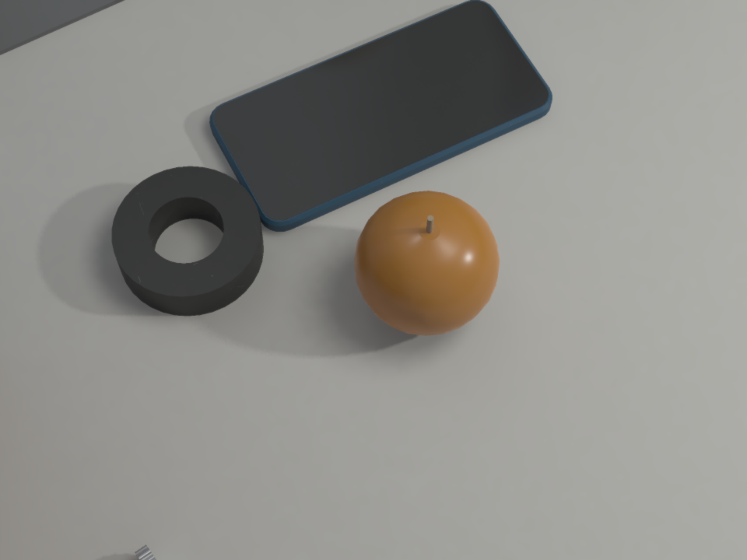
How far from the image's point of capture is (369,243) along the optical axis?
1.731 ft

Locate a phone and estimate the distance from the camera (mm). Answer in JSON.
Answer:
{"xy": [378, 113], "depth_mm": 600}

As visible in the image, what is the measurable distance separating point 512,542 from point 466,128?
0.617 feet

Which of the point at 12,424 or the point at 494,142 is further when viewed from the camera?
the point at 494,142

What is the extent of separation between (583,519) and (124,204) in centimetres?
23.2

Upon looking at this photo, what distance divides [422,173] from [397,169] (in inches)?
0.57

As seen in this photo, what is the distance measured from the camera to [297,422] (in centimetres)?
54.2

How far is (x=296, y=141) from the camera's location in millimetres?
593

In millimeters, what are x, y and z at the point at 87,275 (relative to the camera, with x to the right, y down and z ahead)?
(-123, -2, 572)

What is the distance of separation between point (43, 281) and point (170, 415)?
85mm

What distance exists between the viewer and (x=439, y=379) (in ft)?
1.807

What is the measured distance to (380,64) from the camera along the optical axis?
2.009 ft

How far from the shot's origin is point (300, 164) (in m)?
0.588

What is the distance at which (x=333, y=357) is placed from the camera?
555 millimetres

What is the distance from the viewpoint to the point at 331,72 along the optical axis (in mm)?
610

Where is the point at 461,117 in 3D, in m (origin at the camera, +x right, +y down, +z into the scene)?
(0.040, -0.073, 0.599)

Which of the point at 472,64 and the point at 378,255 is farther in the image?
the point at 472,64
